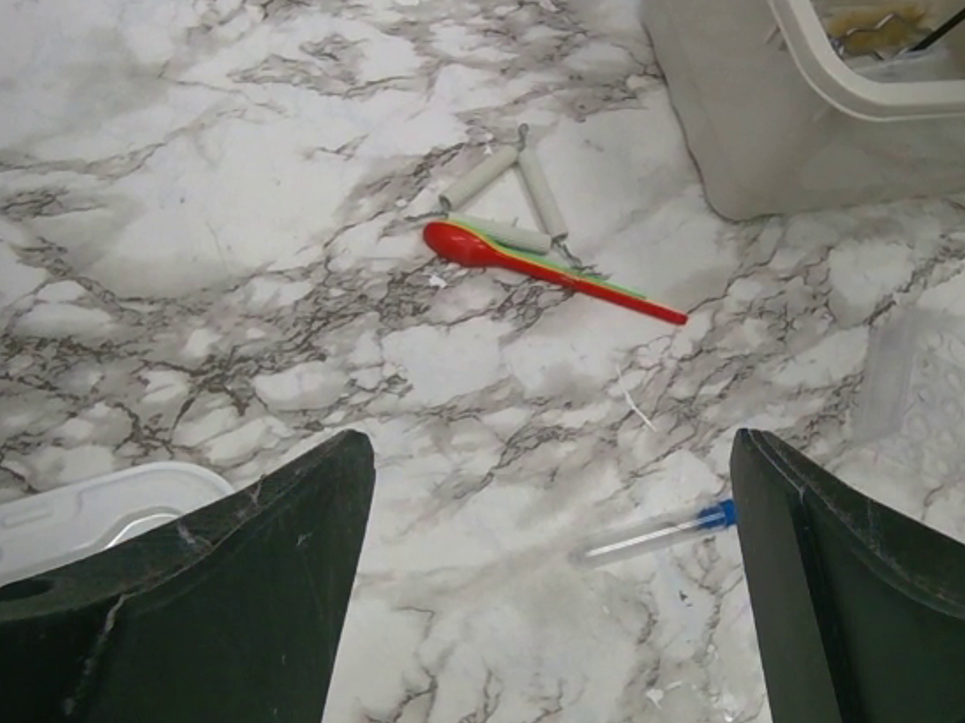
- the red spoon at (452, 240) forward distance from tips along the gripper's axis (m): 0.209
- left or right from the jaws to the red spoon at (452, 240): left
